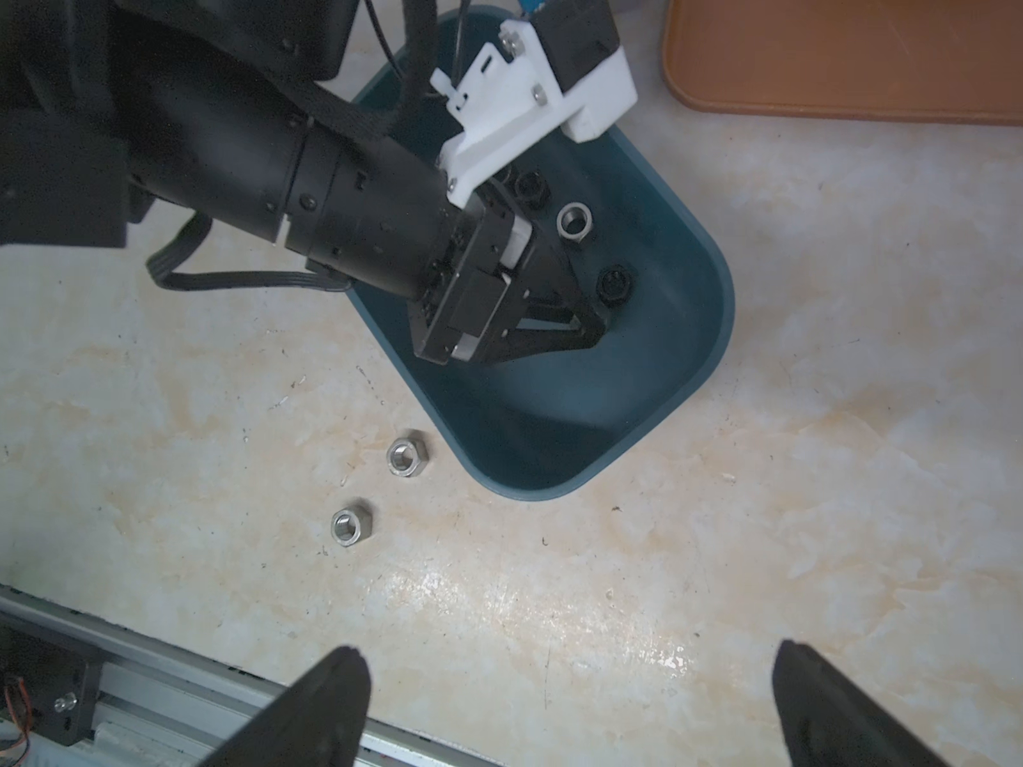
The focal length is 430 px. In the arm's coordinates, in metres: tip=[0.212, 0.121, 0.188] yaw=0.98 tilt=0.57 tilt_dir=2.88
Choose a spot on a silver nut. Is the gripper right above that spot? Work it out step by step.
Silver nut: at (408, 454)
Spot straight below the gripper: (633, 515)
Offset right in the image ≈ -0.156 m
Offset up in the image ≈ 0.034 m
Image right, in the arm's axes = (cos(yaw), sin(yaw)) = (cos(0.98), sin(0.98)) = (0.557, 0.830)
Image up, in the arm's axes = (-sin(yaw), cos(yaw)) = (-0.830, 0.557)
Move = offset right × image right + offset up × image up = -0.156 × (0.557, 0.830) + 0.034 × (-0.830, 0.557) = (-0.115, -0.111) m
Target = tip + move = (0.212, 0.121) + (-0.115, -0.111) = (0.097, 0.010) m
Distance to move = √((-0.115)² + (-0.111)²) = 0.160 m
Lined up (within 0.02 m)? 0.160 ≥ 0.02, so no
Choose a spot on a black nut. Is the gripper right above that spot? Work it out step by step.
Black nut: at (617, 280)
Spot straight below the gripper: (633, 515)
Offset right in the image ≈ -0.008 m
Offset up in the image ≈ 0.136 m
Image right, in the arm's axes = (cos(yaw), sin(yaw)) = (cos(0.98), sin(0.98)) = (0.557, 0.830)
Image up, in the arm's axes = (-sin(yaw), cos(yaw)) = (-0.830, 0.557)
Move = offset right × image right + offset up × image up = -0.008 × (0.557, 0.830) + 0.136 × (-0.830, 0.557) = (-0.117, 0.069) m
Target = tip + move = (0.212, 0.121) + (-0.117, 0.069) = (0.095, 0.190) m
Distance to move = √((-0.117)² + 0.069²) = 0.136 m
Lined up (within 0.02 m)? 0.136 ≥ 0.02, so no
